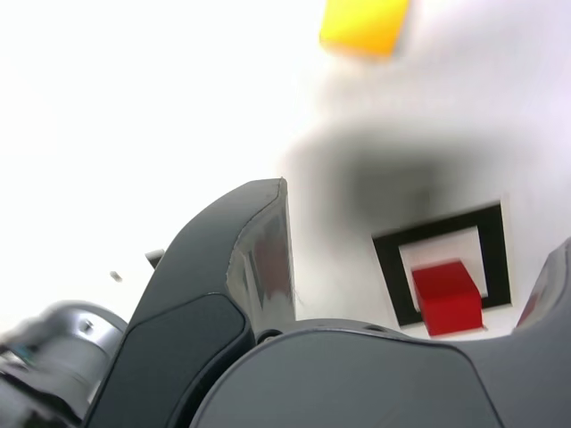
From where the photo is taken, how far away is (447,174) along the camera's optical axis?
251 mm

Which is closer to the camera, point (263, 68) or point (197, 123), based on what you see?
point (263, 68)

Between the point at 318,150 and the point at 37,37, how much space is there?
20.1cm

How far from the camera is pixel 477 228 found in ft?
0.882

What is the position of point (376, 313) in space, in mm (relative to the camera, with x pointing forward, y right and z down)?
(318, 85, 90)

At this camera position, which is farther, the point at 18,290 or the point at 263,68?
the point at 18,290

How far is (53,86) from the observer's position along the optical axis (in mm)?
241

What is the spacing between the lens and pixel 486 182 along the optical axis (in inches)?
9.87

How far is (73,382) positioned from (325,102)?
313 mm

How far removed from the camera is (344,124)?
0.240 metres

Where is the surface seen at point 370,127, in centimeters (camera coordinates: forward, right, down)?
(23.9, 6.0, -6.0)

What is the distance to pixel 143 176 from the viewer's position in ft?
0.887

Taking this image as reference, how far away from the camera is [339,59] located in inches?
8.67

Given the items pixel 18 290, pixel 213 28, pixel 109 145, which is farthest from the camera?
pixel 18 290

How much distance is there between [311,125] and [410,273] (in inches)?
5.97

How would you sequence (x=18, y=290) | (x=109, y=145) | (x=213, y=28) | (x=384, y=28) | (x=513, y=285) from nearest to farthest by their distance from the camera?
(x=384, y=28) < (x=213, y=28) < (x=109, y=145) < (x=513, y=285) < (x=18, y=290)

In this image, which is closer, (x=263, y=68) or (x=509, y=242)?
(x=263, y=68)

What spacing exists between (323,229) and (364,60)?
0.127m

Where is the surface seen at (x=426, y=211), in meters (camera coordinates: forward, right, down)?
(0.266, 0.110, -0.002)

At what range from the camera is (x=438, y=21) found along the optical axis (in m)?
0.206

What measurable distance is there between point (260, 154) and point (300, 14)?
94 mm

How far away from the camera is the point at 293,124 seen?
0.795ft

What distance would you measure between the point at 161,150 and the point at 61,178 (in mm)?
91
